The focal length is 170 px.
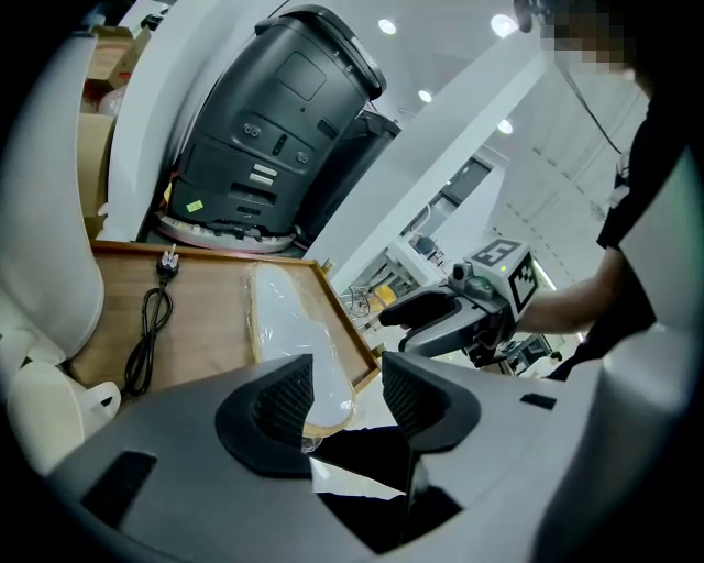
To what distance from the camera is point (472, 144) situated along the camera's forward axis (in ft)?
1.676

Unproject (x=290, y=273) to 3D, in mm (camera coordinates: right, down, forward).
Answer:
(-125, -6, 341)

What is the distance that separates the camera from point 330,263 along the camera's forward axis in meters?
0.396

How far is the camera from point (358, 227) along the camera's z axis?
70.9 cm

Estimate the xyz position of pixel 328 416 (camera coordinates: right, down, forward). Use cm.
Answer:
(-2.4, 15.9, 15.4)

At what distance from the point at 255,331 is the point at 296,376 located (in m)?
0.144

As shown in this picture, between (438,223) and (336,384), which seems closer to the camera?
(336,384)

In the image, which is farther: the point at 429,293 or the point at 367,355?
the point at 367,355

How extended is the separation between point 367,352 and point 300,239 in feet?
3.039

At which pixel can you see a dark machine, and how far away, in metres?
[275, 132], 0.447 metres

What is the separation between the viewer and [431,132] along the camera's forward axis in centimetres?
50.6

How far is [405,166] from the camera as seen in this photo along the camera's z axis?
58.1cm

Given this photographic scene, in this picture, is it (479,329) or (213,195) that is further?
(213,195)

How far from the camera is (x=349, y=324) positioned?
0.341 meters

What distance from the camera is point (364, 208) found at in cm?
69.0

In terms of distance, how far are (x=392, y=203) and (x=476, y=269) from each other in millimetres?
525

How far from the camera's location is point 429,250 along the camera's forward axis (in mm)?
3510

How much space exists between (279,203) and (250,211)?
141 mm
